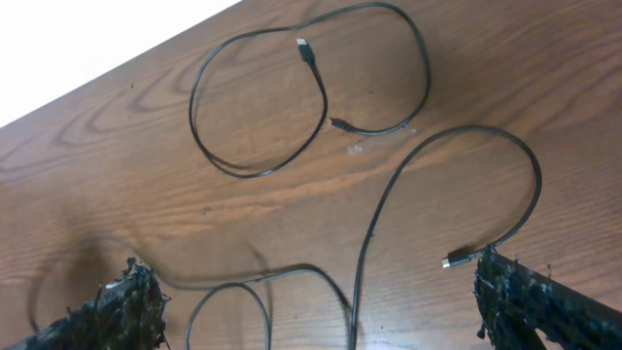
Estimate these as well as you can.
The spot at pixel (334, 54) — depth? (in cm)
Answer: about 42.3 cm
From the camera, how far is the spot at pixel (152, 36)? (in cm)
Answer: about 54.3 cm
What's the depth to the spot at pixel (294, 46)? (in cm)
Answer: about 45.1 cm
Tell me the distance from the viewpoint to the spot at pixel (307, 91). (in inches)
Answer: about 16.8 in
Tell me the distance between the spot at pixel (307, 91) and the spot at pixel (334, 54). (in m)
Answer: about 0.061 m
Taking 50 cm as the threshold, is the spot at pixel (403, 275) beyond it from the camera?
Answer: no
